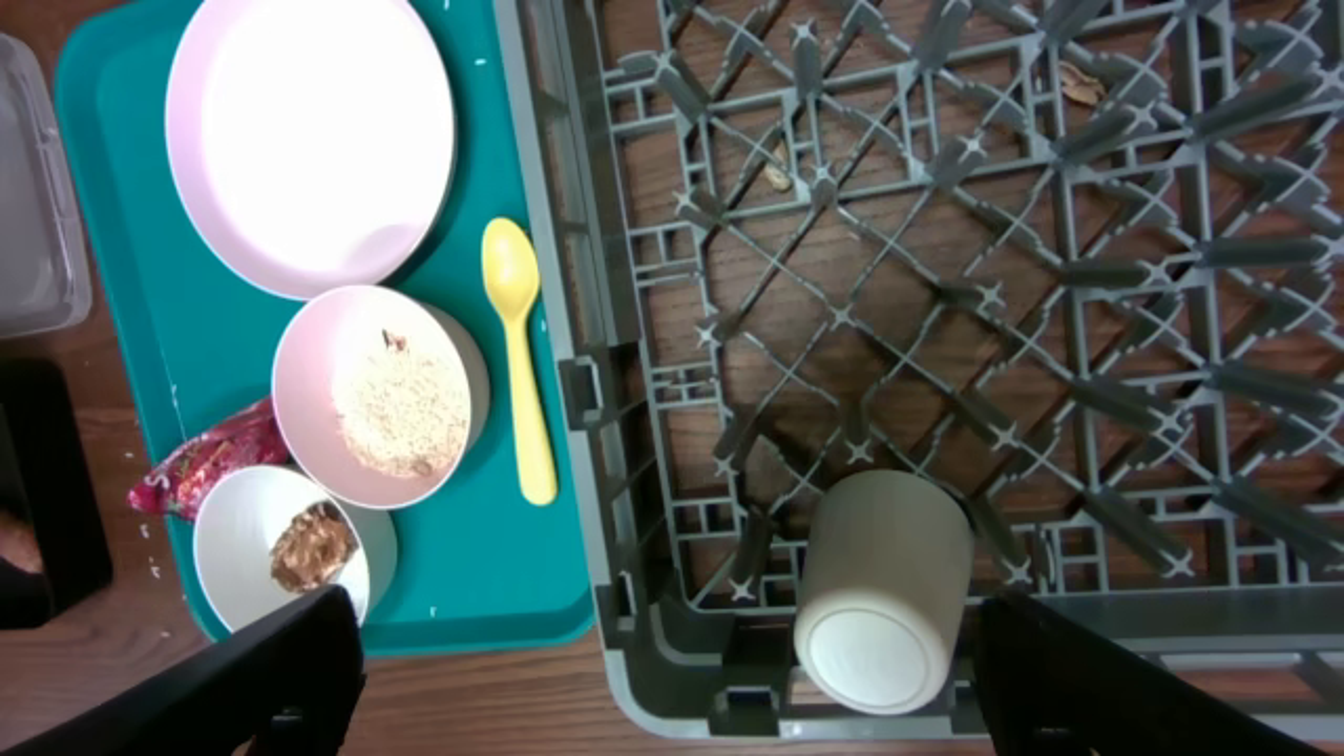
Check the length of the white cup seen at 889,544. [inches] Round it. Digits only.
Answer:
4
